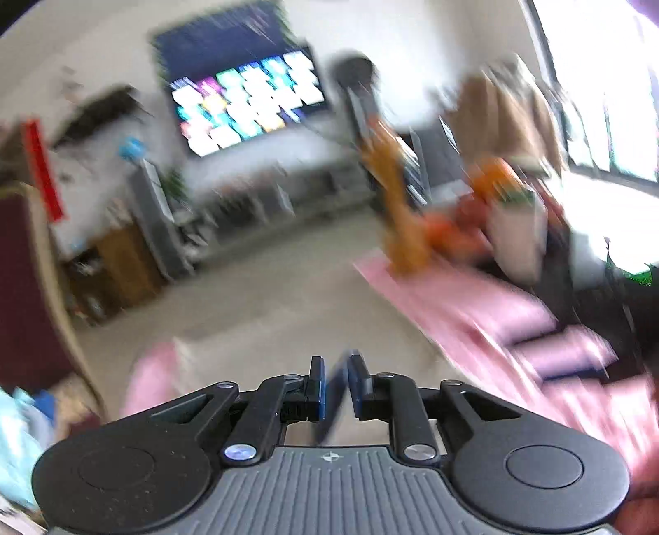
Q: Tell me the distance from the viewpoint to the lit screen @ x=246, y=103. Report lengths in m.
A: 1.886 meters.
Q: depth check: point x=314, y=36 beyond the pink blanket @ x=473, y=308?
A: Yes.
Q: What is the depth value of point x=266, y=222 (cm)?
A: 217.8 centimeters.
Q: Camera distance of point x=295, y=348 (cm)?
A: 45.2 centimeters.
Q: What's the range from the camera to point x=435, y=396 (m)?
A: 0.092 meters.
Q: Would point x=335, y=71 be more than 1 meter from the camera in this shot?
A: Yes.
